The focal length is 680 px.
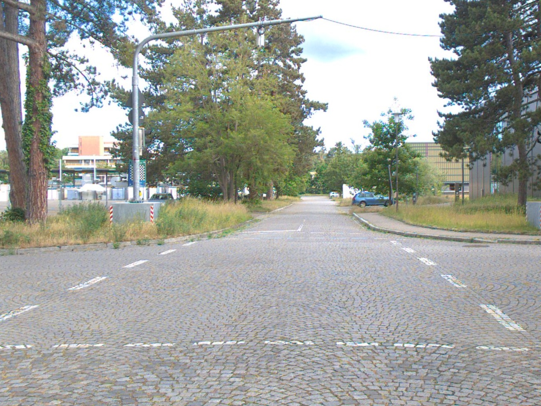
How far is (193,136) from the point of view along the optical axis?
52685mm

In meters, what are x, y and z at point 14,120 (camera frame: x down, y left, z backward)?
(-2.65, 8.66, -23.60)

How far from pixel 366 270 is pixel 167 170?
49.9 meters

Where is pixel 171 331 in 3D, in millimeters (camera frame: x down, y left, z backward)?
(1322, 1066, -7477)

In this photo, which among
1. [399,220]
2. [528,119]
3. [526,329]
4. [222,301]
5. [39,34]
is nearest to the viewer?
[526,329]

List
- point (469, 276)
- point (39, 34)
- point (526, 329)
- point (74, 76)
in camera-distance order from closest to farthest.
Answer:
1. point (526, 329)
2. point (469, 276)
3. point (39, 34)
4. point (74, 76)

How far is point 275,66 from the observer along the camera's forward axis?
212 feet

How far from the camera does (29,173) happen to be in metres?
23.3

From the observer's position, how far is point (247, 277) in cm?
1160

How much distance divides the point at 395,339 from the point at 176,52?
58.0 meters

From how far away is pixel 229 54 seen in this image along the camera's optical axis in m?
57.3

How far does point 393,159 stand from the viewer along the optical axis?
47752mm

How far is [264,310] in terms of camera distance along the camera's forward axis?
8.46m

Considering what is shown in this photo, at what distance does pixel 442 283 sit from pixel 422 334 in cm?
363

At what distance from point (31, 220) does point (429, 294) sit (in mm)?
16829

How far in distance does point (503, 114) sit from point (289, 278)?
32.5 meters

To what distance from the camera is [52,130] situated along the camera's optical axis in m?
23.3

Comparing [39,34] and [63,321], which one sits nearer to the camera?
[63,321]

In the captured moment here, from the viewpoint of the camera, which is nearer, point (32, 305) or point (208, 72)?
point (32, 305)

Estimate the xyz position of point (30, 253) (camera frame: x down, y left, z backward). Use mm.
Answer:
(1260, 6245, -18221)

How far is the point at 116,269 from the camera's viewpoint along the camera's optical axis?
13410 mm

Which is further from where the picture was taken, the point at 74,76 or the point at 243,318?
the point at 74,76

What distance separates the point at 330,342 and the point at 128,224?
636 inches
